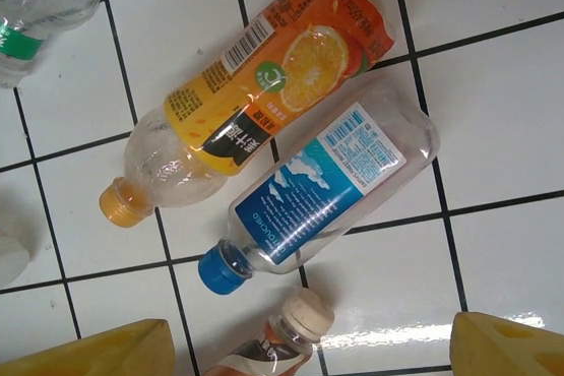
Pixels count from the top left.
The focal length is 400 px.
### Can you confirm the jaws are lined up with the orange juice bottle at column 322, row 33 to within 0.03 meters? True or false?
false

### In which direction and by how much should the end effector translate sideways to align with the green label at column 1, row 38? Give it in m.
0.201 meters to the left

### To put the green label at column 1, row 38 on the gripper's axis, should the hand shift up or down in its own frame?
up

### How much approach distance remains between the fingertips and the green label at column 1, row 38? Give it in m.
0.212 meters

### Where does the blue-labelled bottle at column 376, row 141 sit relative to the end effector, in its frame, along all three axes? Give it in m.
0.035 meters to the right / 0.004 meters up / 0.121 meters forward

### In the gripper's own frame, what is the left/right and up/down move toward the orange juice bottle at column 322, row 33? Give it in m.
0.008 meters to the right / 0.053 meters up

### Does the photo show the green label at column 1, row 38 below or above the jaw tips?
above

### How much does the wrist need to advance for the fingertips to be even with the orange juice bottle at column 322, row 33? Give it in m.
0.145 meters

